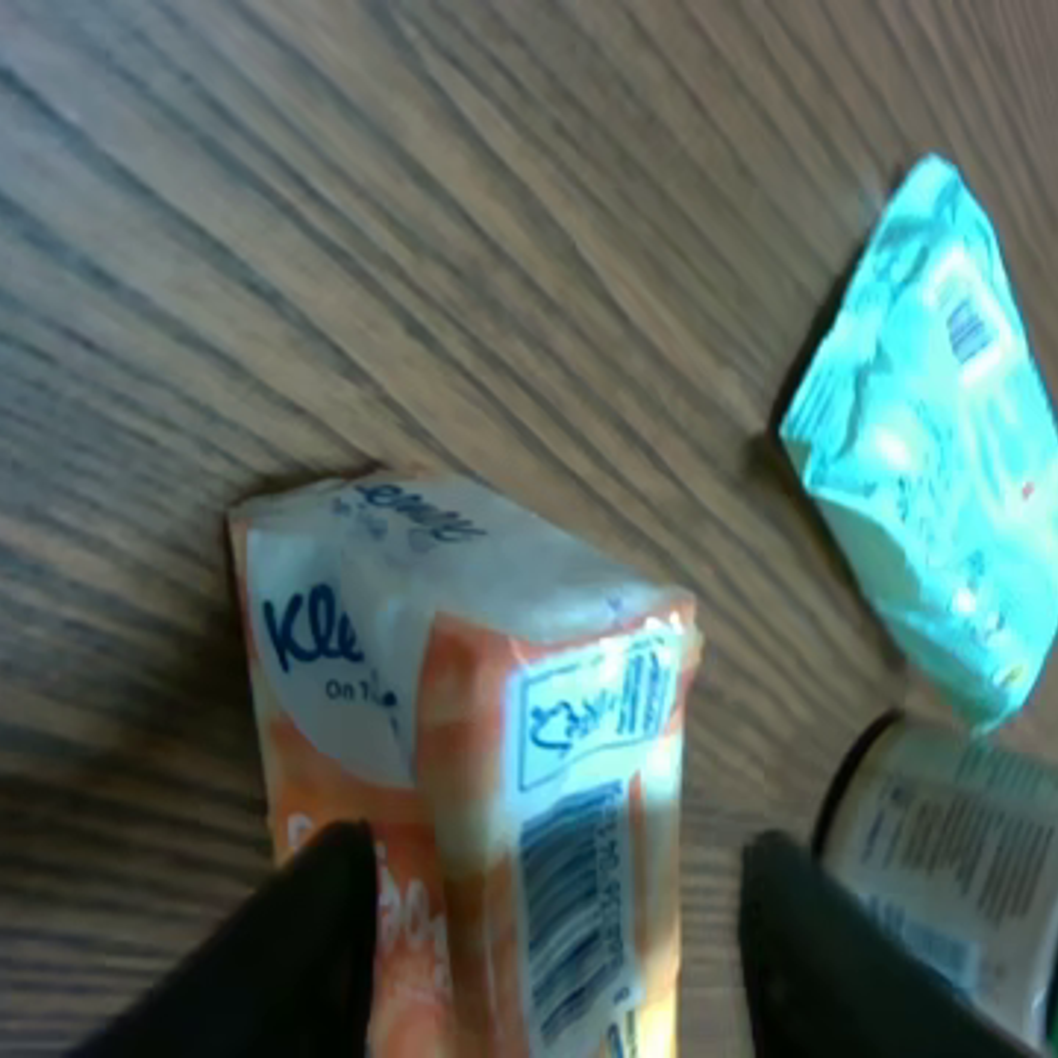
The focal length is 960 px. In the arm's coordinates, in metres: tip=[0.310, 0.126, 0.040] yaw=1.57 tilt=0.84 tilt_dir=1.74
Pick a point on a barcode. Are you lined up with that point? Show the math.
Barcode: pixel (571, 836)
Spot straight below the gripper: (566, 875)
Error right in the picture ≈ -0.006 m
Error up in the picture ≈ 0.010 m
Picture right, in the arm's axes = (cos(yaw), sin(yaw)) = (cos(1.57), sin(1.57)) = (0.001, 1.000)
Picture up, in the arm's axes = (-sin(yaw), cos(yaw)) = (-1.000, 0.001)
Move = error right × picture right + error up × picture up = -0.006 × (0.001, 1.000) + 0.010 × (-1.000, 0.001) = (-0.010, -0.006) m
Target = tip + move = (0.310, 0.126) + (-0.010, -0.006) = (0.300, 0.120) m
Distance to move = √((-0.010)² + (-0.006)²) = 0.012 m
Lined up (within 0.02 m)? 0.012 < 0.02, so yes
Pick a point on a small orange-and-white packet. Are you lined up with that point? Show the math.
Small orange-and-white packet: pixel (474, 659)
Spot straight below the gripper: (566, 875)
Error right in the picture ≈ -0.011 m
Error up in the picture ≈ 0.028 m
Picture right, in the arm's axes = (cos(yaw), sin(yaw)) = (cos(1.57), sin(1.57)) = (0.001, 1.000)
Picture up, in the arm's axes = (-sin(yaw), cos(yaw)) = (-1.000, 0.001)
Move = error right × picture right + error up × picture up = -0.011 × (0.001, 1.000) + 0.028 × (-1.000, 0.001) = (-0.028, -0.011) m
Target = tip + move = (0.310, 0.126) + (-0.028, -0.011) = (0.282, 0.115) m
Distance to move = √((-0.028)² + (-0.011)²) = 0.030 m
Lined up (within 0.02 m)? 0.030 ≥ 0.02, so no
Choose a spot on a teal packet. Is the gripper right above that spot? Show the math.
Teal packet: pixel (918, 430)
Spot straight below the gripper: (566, 875)
Error right in the picture ≈ 0.129 m
Error up in the picture ≈ 0.022 m
Picture right, in the arm's axes = (cos(yaw), sin(yaw)) = (cos(1.57), sin(1.57)) = (0.001, 1.000)
Picture up, in the arm's axes = (-sin(yaw), cos(yaw)) = (-1.000, 0.001)
Move = error right × picture right + error up × picture up = 0.129 × (0.001, 1.000) + 0.022 × (-1.000, 0.001) = (-0.022, 0.129) m
Target = tip + move = (0.310, 0.126) + (-0.022, 0.129) = (0.288, 0.255) m
Distance to move = √((-0.022)² + 0.129²) = 0.131 m
Lined up (within 0.02 m)? 0.131 ≥ 0.02, so no
